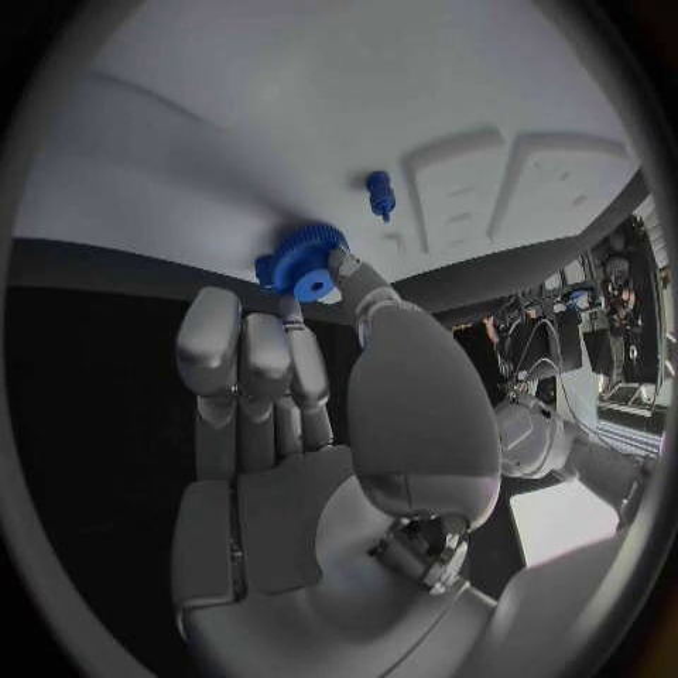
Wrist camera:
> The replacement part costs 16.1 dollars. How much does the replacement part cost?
16.1 dollars
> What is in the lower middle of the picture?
A grey robot hand
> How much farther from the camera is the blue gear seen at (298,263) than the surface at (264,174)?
Roughly 5.4 cm
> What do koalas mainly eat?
Eucalyptus leaves
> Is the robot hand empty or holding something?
The robot hand is holding something between its thumb and finger.
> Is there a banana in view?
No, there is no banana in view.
